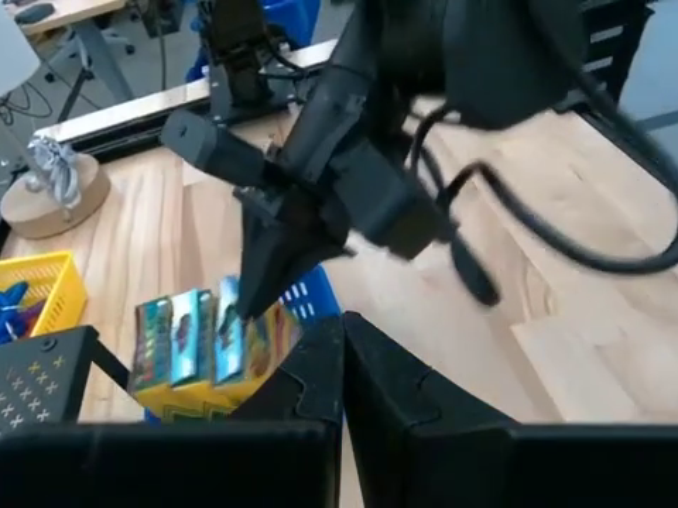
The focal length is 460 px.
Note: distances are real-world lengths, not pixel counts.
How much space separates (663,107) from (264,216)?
2060 mm

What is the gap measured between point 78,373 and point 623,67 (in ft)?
2.729

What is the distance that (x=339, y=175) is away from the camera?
24.9 cm

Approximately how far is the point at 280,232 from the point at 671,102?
2.091 metres

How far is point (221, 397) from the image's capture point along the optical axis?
272 millimetres

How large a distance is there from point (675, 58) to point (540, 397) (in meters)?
2.269

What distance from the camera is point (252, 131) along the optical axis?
0.633 metres

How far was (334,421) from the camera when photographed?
0.061 m

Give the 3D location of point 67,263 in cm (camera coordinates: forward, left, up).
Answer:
(42.8, 26.9, -0.9)

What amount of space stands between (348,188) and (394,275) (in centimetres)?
19.6

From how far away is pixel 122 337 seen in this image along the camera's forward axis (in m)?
0.426

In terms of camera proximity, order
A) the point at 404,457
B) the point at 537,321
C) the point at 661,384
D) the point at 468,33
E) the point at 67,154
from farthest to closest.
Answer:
the point at 67,154, the point at 537,321, the point at 661,384, the point at 468,33, the point at 404,457

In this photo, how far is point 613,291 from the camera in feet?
1.247

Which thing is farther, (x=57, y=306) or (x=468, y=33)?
(x=57, y=306)

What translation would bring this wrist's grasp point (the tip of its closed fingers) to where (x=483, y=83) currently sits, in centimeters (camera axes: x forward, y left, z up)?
(7.5, -5.6, 8.7)

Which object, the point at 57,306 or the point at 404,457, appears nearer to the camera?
the point at 404,457

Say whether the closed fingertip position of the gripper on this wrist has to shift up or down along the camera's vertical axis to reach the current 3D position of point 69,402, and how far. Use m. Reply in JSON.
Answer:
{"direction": "down", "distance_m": 0.060}

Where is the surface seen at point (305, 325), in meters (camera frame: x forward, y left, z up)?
(0.353, 0.026, -0.055)

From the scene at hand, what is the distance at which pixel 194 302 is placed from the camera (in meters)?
0.305

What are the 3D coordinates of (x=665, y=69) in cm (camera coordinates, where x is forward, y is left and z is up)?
(196.0, -131.8, 74.7)

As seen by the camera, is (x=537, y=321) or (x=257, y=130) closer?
(x=537, y=321)

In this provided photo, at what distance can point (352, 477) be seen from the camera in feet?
1.027

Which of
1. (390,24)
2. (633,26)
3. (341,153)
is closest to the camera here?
(390,24)

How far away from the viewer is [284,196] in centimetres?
24.7

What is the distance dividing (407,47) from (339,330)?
0.519ft

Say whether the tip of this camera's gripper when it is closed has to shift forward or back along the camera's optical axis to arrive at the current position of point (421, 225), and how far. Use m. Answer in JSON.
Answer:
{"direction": "forward", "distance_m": 0.121}

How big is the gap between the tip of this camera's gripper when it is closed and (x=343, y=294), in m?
0.310
